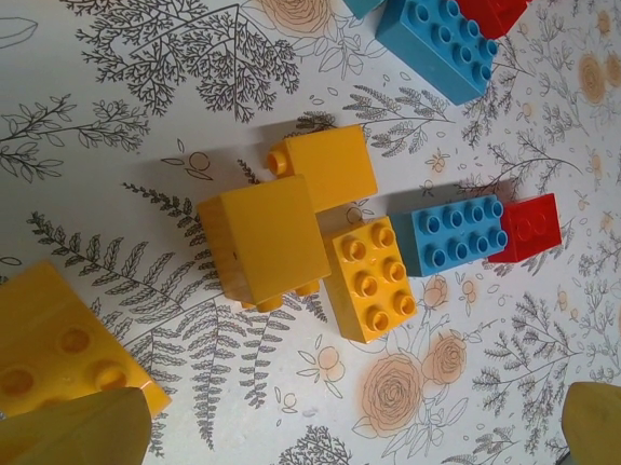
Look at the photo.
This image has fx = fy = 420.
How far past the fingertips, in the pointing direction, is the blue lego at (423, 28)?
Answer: 162 mm
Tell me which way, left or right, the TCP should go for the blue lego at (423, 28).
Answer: Right
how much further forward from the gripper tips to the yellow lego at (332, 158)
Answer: 105 mm
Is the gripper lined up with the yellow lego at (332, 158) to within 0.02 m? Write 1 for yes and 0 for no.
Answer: 0
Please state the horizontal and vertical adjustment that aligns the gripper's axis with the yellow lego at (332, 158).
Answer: Left 9 mm and up 30 mm
